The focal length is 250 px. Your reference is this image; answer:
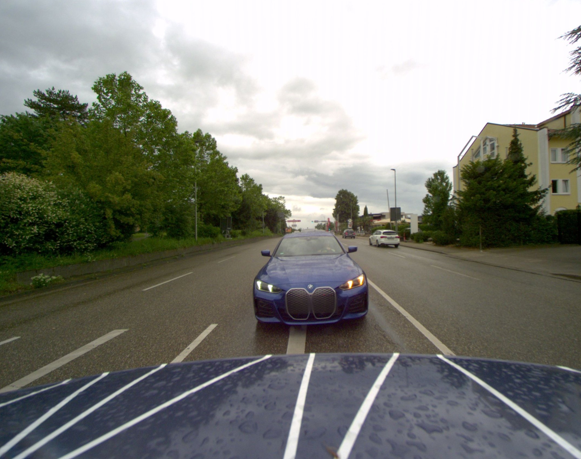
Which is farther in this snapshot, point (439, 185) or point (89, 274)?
point (439, 185)

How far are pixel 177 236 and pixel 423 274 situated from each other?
55.6 ft

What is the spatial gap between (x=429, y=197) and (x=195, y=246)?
1559 inches

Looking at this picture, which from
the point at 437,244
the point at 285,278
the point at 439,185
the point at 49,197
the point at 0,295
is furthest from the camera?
the point at 439,185

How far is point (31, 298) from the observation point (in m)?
8.02

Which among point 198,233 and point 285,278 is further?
point 198,233

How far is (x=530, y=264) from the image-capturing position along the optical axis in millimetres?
9745

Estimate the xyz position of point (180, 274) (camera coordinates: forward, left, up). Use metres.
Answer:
(10.73, 4.47, -1.86)

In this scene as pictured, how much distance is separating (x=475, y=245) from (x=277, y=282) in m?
16.2

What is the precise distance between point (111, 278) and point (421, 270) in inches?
494

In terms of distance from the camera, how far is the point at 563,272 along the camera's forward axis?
8.01 metres

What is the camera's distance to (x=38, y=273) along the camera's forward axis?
28.8 ft

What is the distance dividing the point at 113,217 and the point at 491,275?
1541 centimetres

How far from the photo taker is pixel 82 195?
10994 millimetres

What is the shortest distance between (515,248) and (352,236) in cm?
2693

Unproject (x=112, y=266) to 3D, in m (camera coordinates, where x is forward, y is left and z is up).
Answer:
(11.72, 7.72, -1.61)

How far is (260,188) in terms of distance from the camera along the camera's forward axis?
44.7 meters

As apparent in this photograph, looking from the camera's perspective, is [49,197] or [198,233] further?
[198,233]

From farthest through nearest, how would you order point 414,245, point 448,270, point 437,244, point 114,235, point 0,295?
point 414,245
point 437,244
point 114,235
point 448,270
point 0,295

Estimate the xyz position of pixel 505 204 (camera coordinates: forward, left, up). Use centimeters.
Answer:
(1375, -1302, 151)

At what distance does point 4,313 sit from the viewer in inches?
255

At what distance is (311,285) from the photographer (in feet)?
12.0

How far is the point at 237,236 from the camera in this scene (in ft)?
105
